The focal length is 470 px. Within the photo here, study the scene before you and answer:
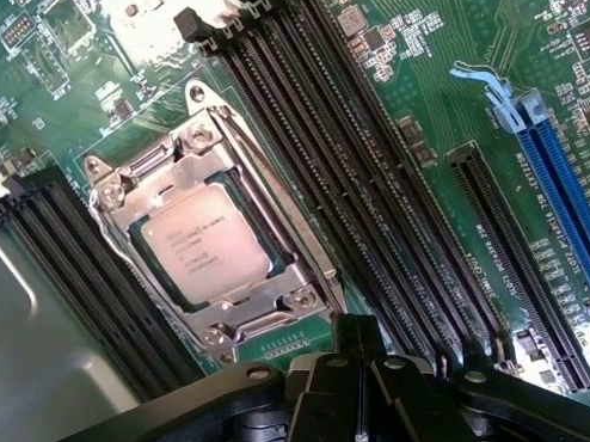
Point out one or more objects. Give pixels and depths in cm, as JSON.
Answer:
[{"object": "cpu", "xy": [208, 244], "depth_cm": 17.7}, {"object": "green motherboard", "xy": [415, 65], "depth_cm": 13.9}]

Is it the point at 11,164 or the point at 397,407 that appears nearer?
the point at 397,407

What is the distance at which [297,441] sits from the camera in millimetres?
79

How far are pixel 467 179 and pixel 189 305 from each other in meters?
0.120

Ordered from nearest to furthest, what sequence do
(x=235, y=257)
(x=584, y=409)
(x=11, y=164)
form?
(x=584, y=409) < (x=235, y=257) < (x=11, y=164)

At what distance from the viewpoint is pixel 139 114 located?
0.570ft

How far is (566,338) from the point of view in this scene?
0.483ft

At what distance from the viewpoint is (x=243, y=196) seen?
0.168 meters

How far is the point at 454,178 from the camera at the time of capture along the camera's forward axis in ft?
0.487

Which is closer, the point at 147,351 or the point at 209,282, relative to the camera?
the point at 209,282

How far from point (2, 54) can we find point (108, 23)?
0.050 metres

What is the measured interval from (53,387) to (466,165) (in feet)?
0.640

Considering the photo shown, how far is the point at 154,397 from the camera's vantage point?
22.9 centimetres

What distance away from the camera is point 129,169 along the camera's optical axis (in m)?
0.177

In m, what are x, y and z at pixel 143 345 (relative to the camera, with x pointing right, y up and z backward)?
(-0.067, -0.056, -0.215)

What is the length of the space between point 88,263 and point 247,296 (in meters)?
0.075

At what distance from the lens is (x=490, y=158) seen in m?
0.143

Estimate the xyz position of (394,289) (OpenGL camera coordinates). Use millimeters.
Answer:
(35, -24, -165)
